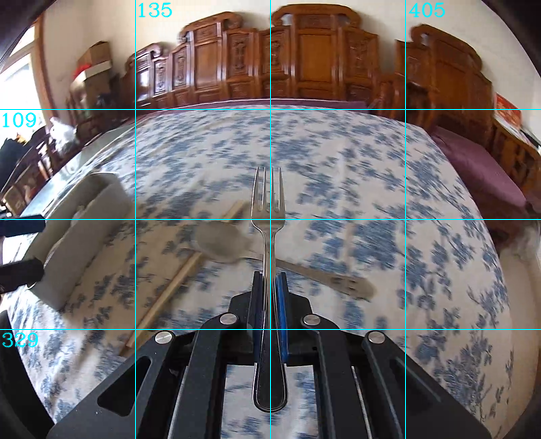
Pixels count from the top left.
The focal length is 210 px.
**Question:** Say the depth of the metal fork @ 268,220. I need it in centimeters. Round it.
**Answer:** 14 cm

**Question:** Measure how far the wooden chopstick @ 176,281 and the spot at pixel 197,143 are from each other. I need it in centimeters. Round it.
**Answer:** 31 cm

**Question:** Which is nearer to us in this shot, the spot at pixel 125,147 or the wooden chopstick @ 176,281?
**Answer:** The wooden chopstick @ 176,281

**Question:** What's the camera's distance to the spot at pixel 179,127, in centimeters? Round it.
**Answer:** 48 cm

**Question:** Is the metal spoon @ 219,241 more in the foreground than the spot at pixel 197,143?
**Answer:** Yes

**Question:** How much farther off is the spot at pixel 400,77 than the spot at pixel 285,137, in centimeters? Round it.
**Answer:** 6 cm

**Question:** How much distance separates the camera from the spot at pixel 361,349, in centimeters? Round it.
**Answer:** 6 cm

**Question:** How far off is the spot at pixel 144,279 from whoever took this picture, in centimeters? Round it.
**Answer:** 18 cm

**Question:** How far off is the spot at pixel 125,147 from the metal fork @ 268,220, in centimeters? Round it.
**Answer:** 58 cm

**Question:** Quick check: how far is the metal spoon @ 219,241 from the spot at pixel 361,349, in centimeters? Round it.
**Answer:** 16 cm

